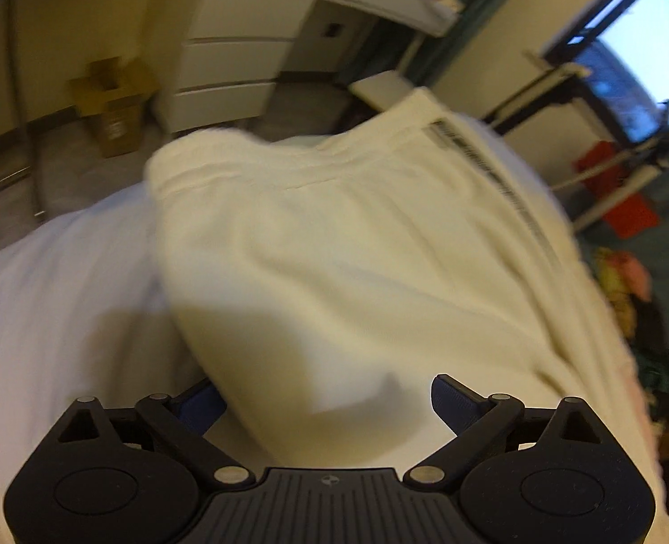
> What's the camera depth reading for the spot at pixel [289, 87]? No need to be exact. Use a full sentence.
In camera coordinates, the spot at pixel [289, 87] has a depth of 5 feet.
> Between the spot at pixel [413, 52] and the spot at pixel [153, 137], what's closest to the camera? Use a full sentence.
Between the spot at pixel [413, 52] and the spot at pixel [153, 137], the one more in the foreground is the spot at pixel [153, 137].
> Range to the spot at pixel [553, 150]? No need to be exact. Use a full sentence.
Relative to the camera, the spot at pixel [553, 150] sits at a depth of 4 feet.
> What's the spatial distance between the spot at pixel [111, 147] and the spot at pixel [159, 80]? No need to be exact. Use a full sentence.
As the crow flies, the spot at pixel [111, 147] to the spot at pixel [159, 80] is 1 foot.
